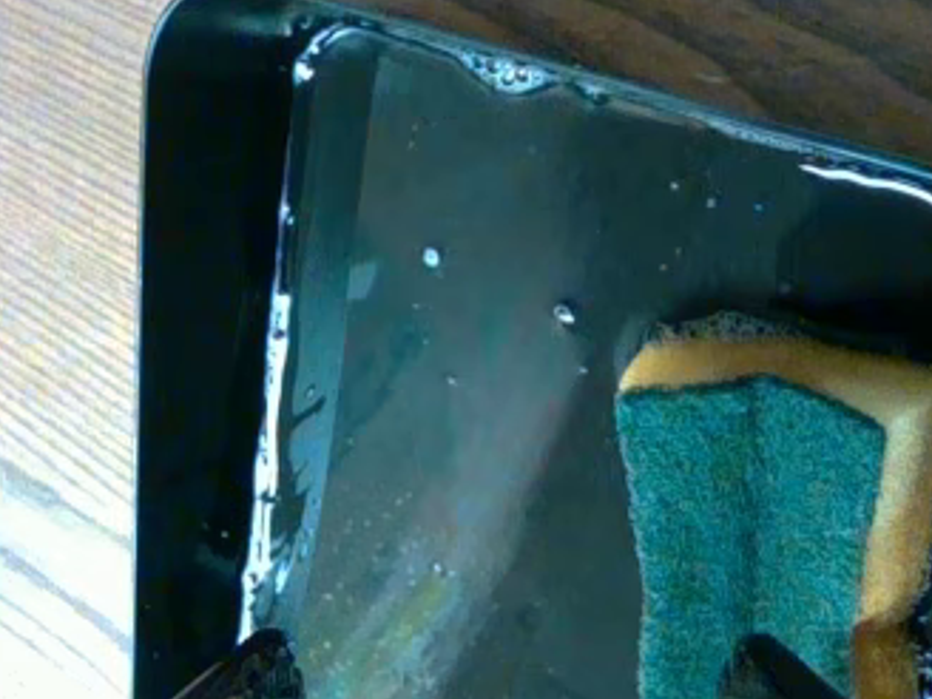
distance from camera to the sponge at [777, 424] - 5.9 in
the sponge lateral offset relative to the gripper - right: 1.7 in
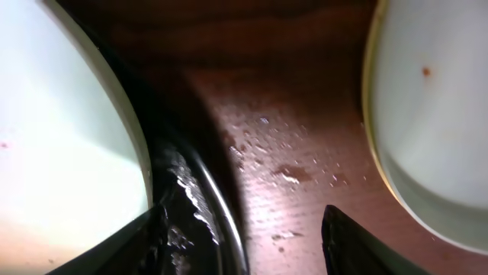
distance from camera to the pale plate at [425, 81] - 4.2 in
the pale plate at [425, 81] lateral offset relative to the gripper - right: 3.2 in
